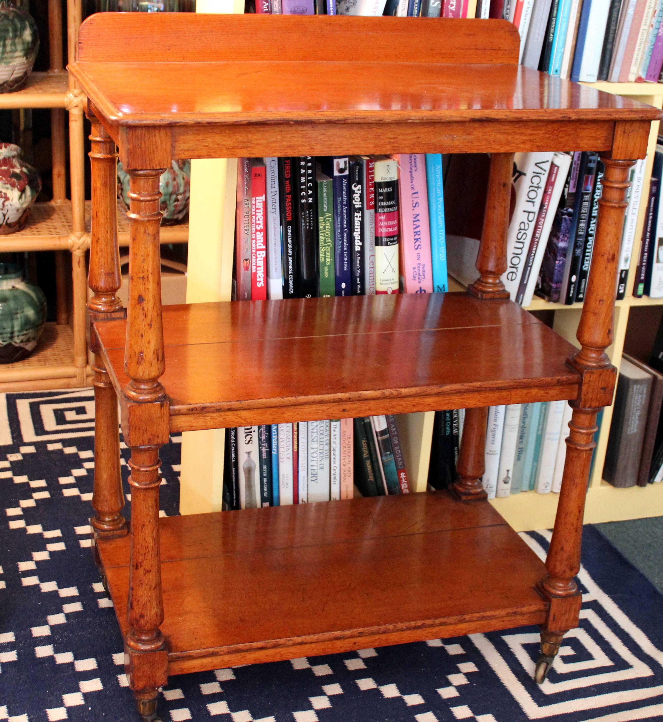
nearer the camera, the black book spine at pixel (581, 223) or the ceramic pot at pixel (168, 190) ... The black book spine.
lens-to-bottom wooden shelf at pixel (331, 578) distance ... 2.4 m.
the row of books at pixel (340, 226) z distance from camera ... 2.5 m.
